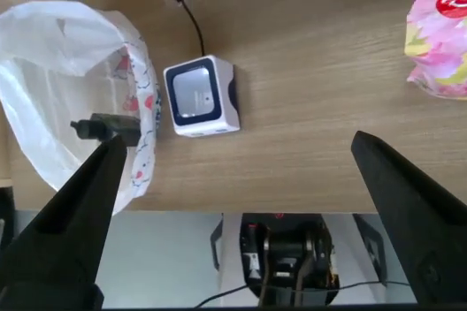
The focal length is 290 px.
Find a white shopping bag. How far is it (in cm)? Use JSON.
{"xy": [57, 79], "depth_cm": 53.5}
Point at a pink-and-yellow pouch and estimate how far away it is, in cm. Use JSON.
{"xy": [455, 49], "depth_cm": 22.5}
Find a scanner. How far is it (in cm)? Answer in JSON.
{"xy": [197, 95], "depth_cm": 43.6}
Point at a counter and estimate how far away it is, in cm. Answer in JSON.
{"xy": [313, 159], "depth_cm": 42.2}
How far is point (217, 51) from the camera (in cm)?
48.3
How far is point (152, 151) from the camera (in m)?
0.493
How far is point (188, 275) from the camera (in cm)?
139.6
